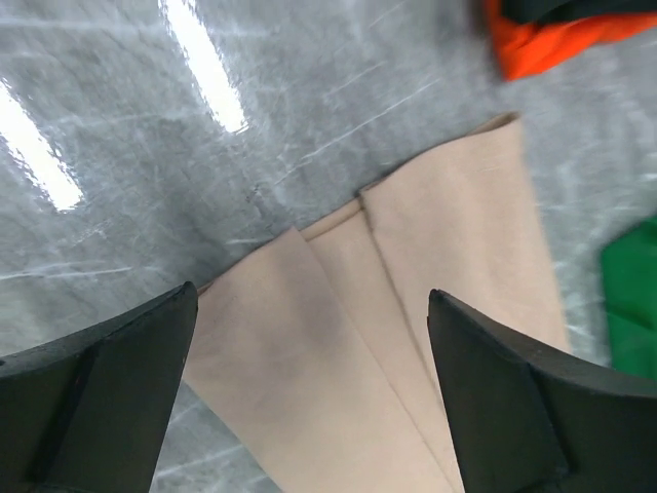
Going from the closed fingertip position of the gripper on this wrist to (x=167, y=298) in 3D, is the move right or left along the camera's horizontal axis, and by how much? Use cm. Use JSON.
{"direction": "left", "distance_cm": 4.5}

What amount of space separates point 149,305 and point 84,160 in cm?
9.6

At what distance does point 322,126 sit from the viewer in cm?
20.8

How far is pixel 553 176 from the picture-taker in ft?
0.89

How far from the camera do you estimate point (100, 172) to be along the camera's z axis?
18.0 centimetres

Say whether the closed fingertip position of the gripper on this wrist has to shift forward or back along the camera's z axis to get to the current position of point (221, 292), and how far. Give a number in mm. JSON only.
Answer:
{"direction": "forward", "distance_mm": 66}

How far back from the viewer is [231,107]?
191 mm

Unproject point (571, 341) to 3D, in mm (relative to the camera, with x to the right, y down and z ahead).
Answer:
(202, 76, 329)

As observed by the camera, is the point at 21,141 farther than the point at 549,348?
Yes

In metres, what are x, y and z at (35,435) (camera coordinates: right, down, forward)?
(-0.050, 0.032, 0.068)

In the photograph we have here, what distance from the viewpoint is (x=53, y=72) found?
0.16 m

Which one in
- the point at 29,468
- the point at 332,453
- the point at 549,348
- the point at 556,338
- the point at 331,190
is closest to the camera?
the point at 29,468

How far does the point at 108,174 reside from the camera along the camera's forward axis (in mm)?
181

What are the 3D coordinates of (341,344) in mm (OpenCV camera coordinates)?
(9, 60, 251)

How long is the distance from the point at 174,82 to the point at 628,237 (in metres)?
0.33

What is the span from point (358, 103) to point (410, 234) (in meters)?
0.08

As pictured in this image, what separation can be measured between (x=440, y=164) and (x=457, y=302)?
0.13 m

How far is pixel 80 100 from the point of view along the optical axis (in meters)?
0.17

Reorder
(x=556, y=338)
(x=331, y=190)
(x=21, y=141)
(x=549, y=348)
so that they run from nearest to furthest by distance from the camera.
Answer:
1. (x=549, y=348)
2. (x=21, y=141)
3. (x=331, y=190)
4. (x=556, y=338)

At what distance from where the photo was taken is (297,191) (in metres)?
0.21

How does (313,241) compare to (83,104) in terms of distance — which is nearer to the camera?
(83,104)

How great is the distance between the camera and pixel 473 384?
0.10 metres

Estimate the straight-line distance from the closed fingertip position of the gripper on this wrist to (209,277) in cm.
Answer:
8.3

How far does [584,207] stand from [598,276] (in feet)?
0.21

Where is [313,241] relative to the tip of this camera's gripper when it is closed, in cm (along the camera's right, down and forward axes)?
(-0.2, -2.2, 7.6)

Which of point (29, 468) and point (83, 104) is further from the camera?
point (83, 104)

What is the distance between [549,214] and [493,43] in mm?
124
